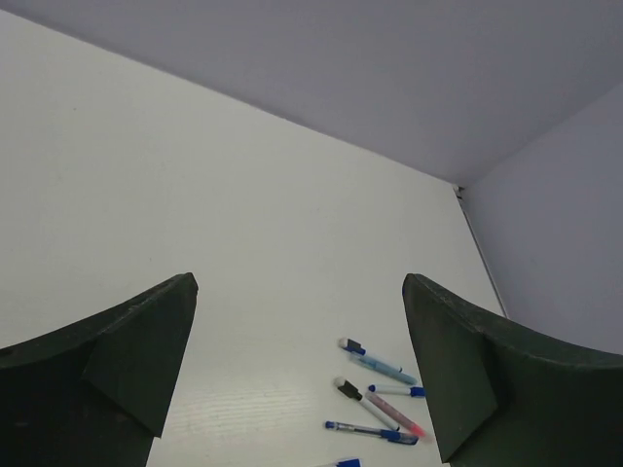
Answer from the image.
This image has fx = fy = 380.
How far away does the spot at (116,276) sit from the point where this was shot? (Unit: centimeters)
Maybe 40.4 centimeters.

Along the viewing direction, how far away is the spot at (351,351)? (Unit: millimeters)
The spot at (351,351) sits about 525 millimeters away.

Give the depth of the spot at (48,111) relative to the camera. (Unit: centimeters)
The spot at (48,111) sits about 45.2 centimeters away.

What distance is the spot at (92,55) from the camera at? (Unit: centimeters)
About 53.1 centimeters.

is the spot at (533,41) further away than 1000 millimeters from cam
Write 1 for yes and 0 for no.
0

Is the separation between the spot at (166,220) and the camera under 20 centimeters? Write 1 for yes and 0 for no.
0

